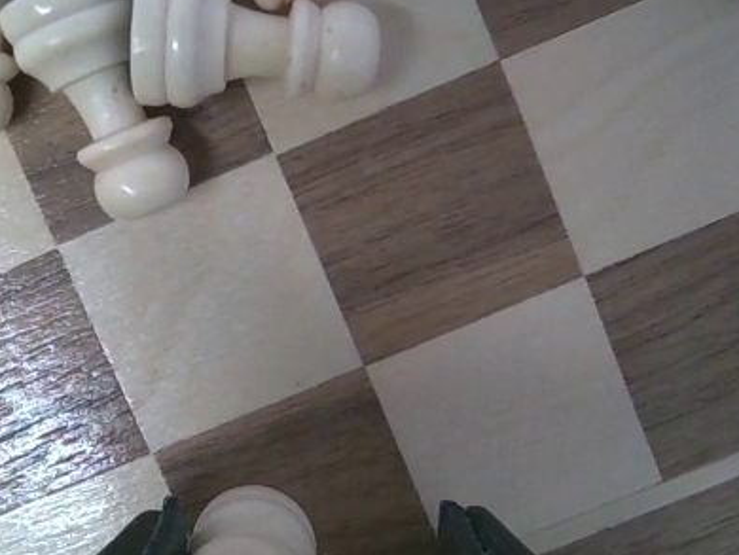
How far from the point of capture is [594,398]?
0.329 ft

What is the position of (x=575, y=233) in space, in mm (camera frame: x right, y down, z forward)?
(26, -6, 98)

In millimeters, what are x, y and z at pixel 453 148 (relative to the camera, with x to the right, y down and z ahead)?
(10, -16, 96)

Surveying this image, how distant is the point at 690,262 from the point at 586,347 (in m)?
0.02

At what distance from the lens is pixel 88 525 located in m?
0.10

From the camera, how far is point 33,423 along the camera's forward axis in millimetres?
94

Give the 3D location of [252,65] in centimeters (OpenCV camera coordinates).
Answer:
(-1.3, -2.4, 8.3)

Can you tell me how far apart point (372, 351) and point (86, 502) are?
0.143ft

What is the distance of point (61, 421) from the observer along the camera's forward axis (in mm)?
94

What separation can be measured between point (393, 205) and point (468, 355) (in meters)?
0.02

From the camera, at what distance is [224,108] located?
3.66 inches

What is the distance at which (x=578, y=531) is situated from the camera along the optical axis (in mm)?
102

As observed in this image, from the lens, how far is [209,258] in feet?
0.31

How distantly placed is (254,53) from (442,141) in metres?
0.03

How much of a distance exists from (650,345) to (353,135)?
0.155 ft

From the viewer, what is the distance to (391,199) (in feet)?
0.31

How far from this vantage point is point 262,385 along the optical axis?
9.6 cm

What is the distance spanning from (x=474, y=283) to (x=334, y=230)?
19 mm
